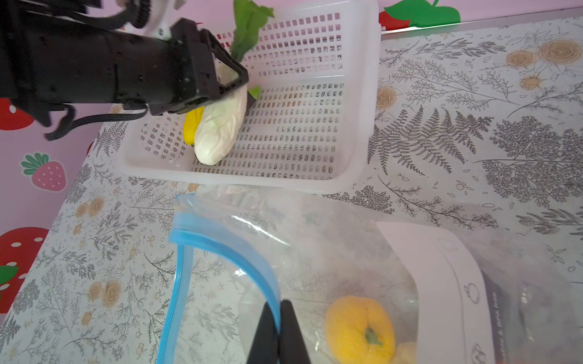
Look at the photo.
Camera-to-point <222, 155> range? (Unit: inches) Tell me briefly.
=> 12.3 inches or so.
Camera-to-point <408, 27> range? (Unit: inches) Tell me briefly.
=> 16.7 inches or so.
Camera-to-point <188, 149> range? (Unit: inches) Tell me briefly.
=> 17.0 inches or so.
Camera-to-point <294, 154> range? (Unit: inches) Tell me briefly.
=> 14.6 inches or so.
